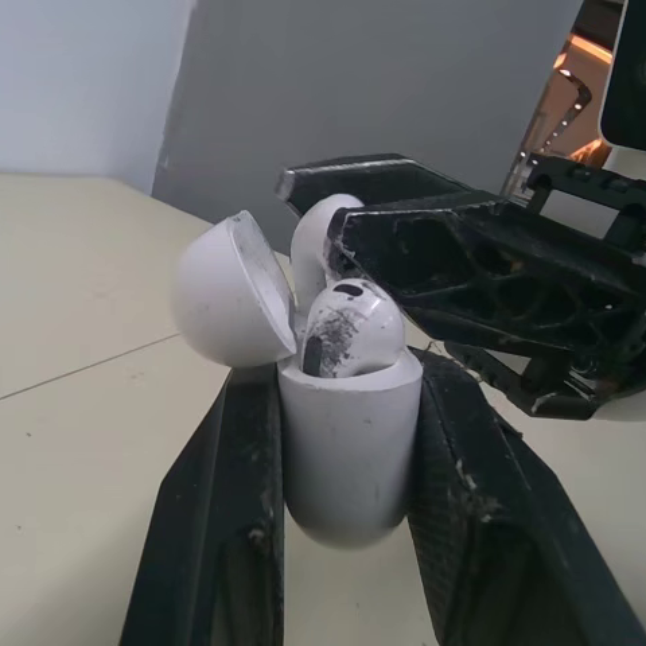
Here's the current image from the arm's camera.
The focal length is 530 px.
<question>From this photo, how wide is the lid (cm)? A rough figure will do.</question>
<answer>2 centimeters</answer>
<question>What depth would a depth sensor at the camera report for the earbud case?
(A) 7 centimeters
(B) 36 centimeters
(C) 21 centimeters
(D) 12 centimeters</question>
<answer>(A) 7 centimeters</answer>
